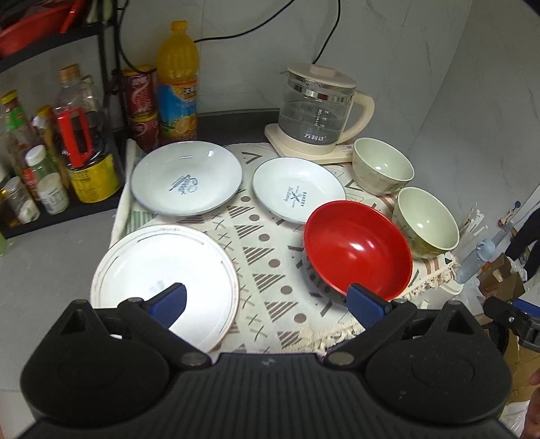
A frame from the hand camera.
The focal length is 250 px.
At what distance from the camera does point (173, 343) appear, in millimeters? Number only.
66
For this image, determine the depth of the big plate seen at (162, 274). I need it in millimeters. Number only. If it isn't there, say 'missing'.
314
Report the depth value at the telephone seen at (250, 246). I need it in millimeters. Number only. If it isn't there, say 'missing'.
missing
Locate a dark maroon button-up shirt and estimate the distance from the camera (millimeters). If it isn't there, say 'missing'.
missing
What's the camera's distance to point (442, 85), in millimeters? Number only.
726
